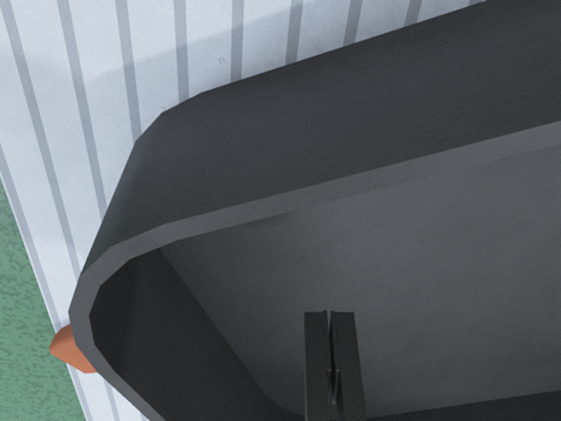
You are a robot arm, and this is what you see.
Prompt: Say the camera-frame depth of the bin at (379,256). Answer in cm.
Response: ~19.6 cm.

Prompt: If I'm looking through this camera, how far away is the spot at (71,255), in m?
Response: ~0.203 m.

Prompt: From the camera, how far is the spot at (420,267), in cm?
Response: ~19.9 cm.

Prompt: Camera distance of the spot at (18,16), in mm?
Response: ~140 mm.

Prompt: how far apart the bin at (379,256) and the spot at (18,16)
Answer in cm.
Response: ~14.3 cm.

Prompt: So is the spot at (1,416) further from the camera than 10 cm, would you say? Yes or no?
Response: Yes.

